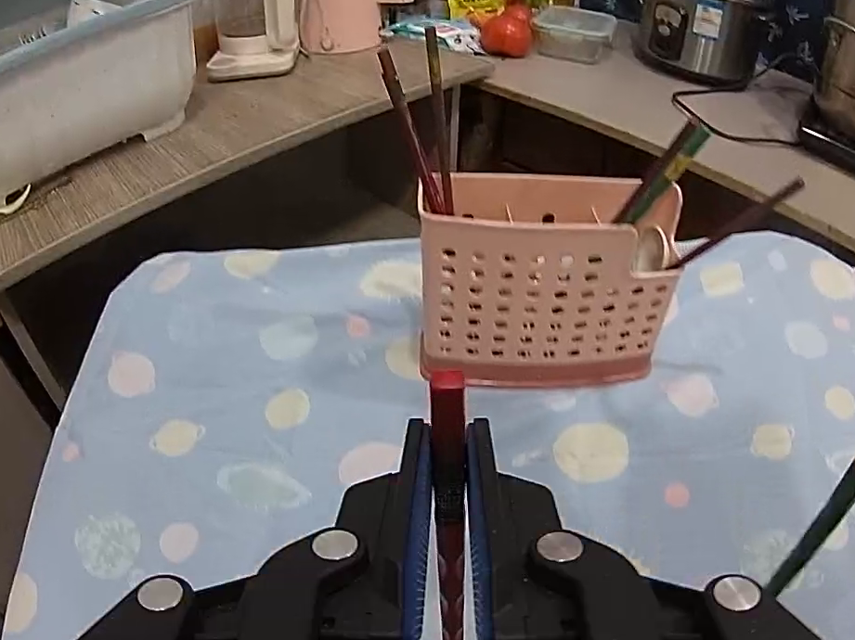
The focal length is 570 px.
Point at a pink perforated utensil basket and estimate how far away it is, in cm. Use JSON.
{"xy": [532, 288], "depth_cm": 37.5}
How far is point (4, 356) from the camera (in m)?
0.520
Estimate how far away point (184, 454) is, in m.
0.374
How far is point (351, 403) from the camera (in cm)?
41.3
